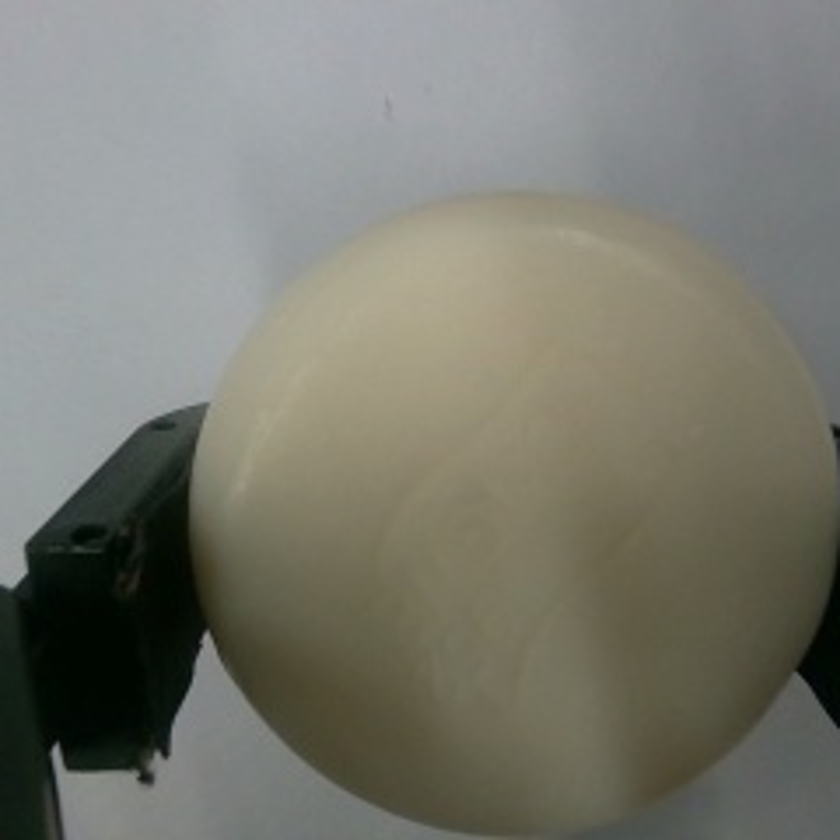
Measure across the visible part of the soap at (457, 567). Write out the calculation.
Physical span ≈ 6.1 cm
Edges: (285, 740), (740, 284)
Apparent span = √((740 - 285)² + (740 - 284)²) = 644 px
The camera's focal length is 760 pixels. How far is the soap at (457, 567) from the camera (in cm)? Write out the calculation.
Distance from the camera = focal length · physical span / apparent span = 760 · 6.1 / 644 = 7.2 cm
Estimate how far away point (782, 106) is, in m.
0.121
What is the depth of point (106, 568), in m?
0.064
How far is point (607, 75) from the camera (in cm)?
12.2
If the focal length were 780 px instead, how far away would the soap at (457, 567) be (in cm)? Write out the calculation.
Distance from the camera = focal length · physical span / apparent span = 780 · 6.1 / 644 = 7.4 cm
